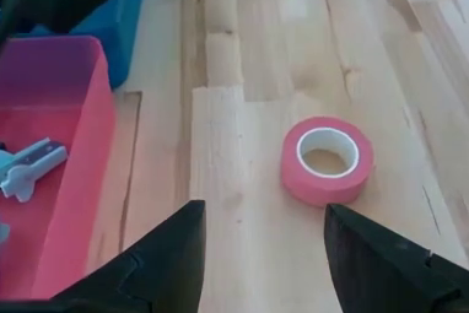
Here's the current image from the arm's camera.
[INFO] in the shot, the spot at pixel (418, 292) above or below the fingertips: below
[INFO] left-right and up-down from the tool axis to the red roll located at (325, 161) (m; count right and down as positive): [+0.06, +0.05]
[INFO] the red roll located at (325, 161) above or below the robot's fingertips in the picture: above
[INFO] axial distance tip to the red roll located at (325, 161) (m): 0.18
